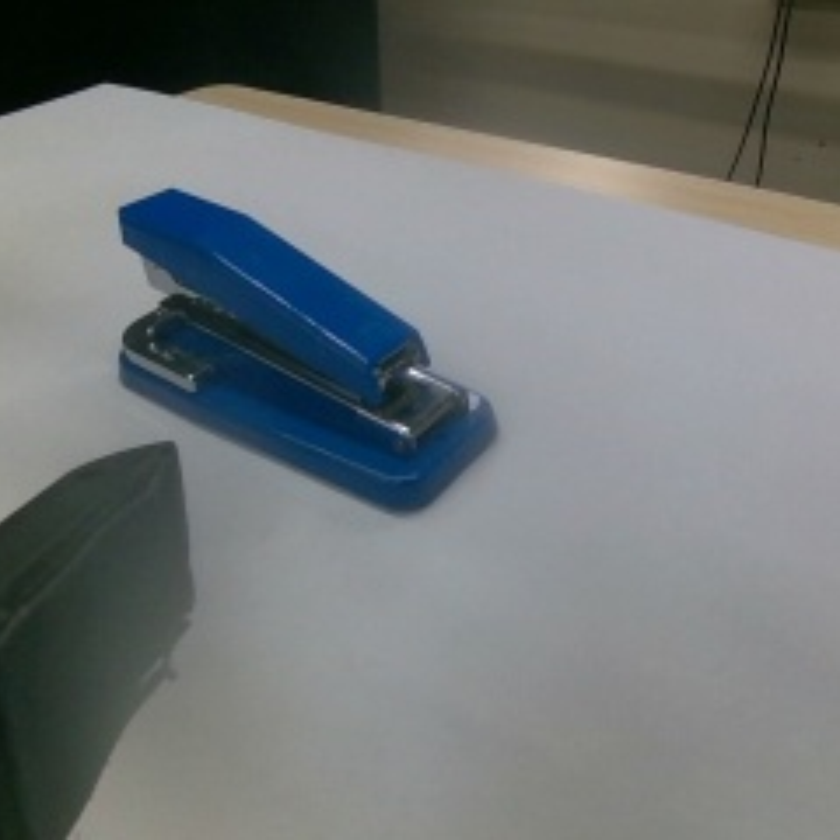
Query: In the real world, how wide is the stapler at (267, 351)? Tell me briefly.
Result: 5.8cm, roughly.
